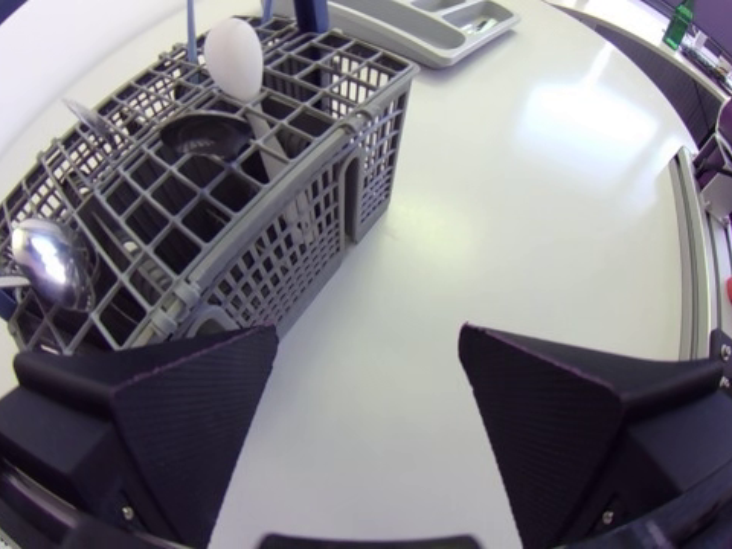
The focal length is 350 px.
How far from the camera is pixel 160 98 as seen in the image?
5.50 inches

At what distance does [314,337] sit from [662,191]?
421mm

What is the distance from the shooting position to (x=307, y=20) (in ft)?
0.512

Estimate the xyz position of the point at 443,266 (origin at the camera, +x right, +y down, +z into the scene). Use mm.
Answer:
(54, -6, 239)

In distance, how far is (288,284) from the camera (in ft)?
0.574

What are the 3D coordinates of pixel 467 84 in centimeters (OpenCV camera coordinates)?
(11.7, -21.6, 34.2)

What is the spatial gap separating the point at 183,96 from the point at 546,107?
382 mm

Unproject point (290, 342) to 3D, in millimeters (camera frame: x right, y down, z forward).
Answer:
(-47, 43, 211)

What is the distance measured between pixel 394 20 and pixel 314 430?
1.591ft

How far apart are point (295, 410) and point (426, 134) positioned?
10.01 inches

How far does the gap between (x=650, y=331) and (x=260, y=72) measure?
0.337 meters

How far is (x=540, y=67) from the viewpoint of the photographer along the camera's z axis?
15.09 inches

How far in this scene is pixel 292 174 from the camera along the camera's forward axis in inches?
4.86

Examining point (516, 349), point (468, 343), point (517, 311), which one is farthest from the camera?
point (517, 311)

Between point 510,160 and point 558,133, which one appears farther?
point 558,133

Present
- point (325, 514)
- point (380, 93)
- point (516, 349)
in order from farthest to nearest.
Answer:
point (325, 514)
point (380, 93)
point (516, 349)

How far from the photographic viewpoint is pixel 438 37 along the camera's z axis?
365 mm

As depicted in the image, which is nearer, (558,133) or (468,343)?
(468,343)

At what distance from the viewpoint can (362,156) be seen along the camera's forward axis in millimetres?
160

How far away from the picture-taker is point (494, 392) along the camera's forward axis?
8.3cm

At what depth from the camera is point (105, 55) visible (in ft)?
1.277

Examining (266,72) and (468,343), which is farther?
(266,72)
